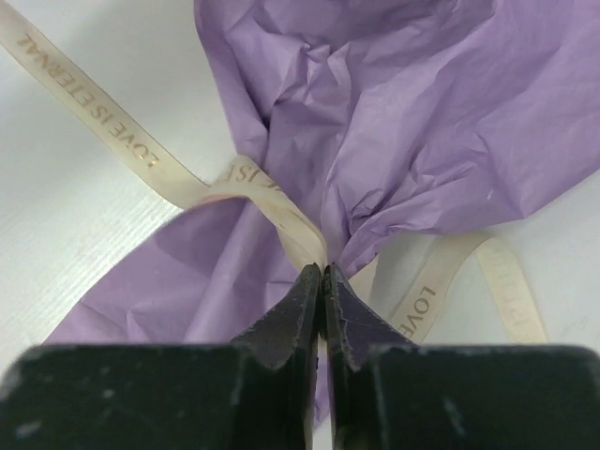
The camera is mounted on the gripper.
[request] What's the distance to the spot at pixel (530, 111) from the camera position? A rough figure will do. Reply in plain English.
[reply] From the viewpoint of this photo, the spot at pixel (530, 111) is 21cm away.
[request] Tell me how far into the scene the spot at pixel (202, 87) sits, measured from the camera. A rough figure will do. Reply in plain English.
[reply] Measured from the camera, the spot at pixel (202, 87) is 26cm away.
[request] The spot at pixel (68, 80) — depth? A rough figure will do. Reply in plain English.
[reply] The distance between the lens and the spot at pixel (68, 80) is 26cm.
